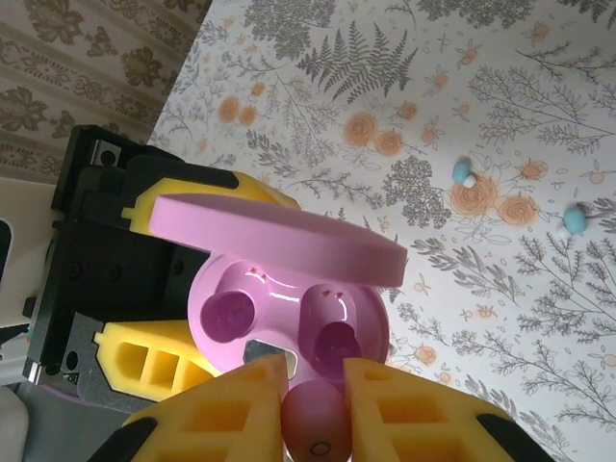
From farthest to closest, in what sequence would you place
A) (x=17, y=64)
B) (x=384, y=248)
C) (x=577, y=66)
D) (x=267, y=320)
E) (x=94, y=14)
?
(x=94, y=14) > (x=17, y=64) > (x=577, y=66) > (x=267, y=320) > (x=384, y=248)

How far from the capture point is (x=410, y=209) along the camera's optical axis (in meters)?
0.392

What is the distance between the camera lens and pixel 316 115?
467 millimetres

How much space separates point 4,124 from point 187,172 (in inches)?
23.59

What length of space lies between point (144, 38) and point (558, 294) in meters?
0.686

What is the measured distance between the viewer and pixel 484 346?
34.1cm

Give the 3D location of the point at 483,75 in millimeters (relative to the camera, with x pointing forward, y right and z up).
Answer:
(371, 172, 155)

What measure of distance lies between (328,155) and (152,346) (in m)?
0.364

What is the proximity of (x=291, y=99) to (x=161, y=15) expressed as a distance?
0.321 meters

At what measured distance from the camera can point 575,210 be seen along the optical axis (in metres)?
0.313

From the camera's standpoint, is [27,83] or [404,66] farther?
[27,83]

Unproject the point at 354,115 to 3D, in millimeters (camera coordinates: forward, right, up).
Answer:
(439, 51, 135)

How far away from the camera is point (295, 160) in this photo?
47.4 cm

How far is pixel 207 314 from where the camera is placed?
11.0 centimetres

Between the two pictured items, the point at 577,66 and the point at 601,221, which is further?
the point at 577,66

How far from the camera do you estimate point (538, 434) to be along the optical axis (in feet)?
1.025

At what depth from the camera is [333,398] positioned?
75 mm
